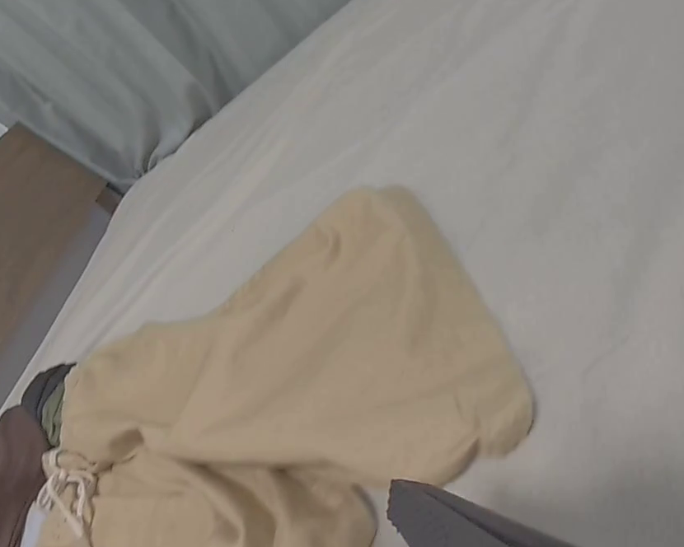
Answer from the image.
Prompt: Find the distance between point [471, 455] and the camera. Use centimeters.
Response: 18.5cm.

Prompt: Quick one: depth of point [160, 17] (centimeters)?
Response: 95.6cm.

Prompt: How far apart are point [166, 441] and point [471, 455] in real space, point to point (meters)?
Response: 0.189m.

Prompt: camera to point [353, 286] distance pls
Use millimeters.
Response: 286mm.

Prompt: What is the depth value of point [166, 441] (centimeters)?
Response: 25.8cm.

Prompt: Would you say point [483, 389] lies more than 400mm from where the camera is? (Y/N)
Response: N.

